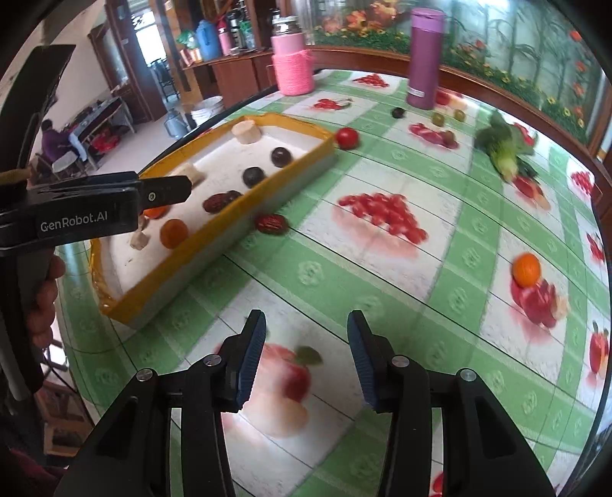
Prompt: Tell me if the tray seen at (237, 218) is farther away than the surface at (141, 132). True or false?
Response: False.

Prompt: Report the depth value at the tomato seen at (347, 138). Measure in inches. No need to be exact. Just the number.
Response: 11

Prompt: Tell me how far into the scene the surface at (235, 240) sits, measured from the camera. Measure in inches. No need to be exact. Just the number.
Response: 8

Prompt: What's the camera depth reading for the surface at (147, 109) (inches)? No need to be exact. Just the number.
Response: 97

Prompt: Distance of the surface at (359, 406) from the lens (inches)? No need to be exact. Just the number.
Response: 5

Prompt: Which is the more faraway one, the surface at (130, 280) or the surface at (160, 93)?
Response: surface at (160, 93)

